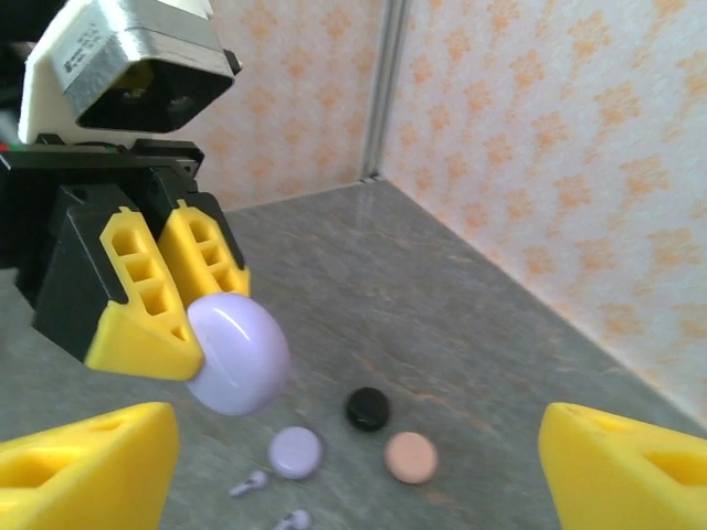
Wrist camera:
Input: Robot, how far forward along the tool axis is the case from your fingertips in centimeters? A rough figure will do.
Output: 6
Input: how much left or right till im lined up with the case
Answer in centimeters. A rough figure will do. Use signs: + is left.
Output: 4
